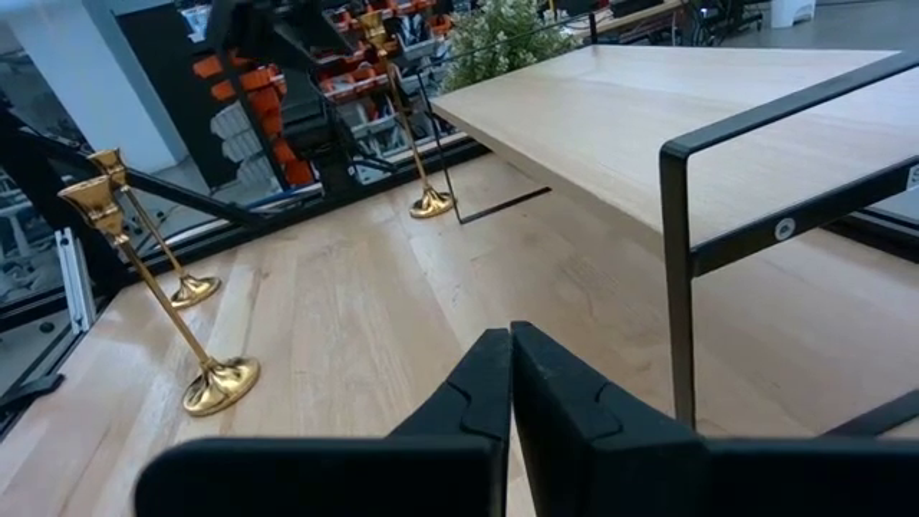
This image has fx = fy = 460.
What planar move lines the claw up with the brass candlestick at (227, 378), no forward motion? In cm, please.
20.9 centimetres left, 17.5 centimetres down
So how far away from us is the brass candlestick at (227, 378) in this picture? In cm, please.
39.1 centimetres
